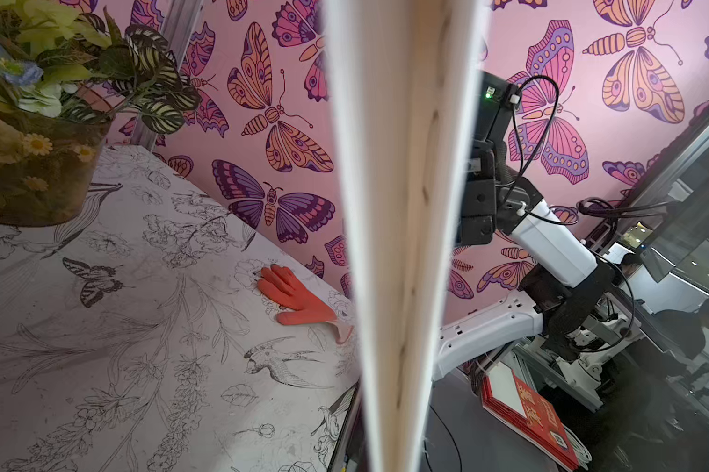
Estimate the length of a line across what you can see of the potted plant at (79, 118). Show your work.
Real size: about 26.0 cm
Endpoints: (79, 11), (79, 210)
Size in pixels = 210 - 11 = 199 px
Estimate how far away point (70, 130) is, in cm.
41.2
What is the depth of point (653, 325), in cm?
59.1
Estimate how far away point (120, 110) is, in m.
0.467
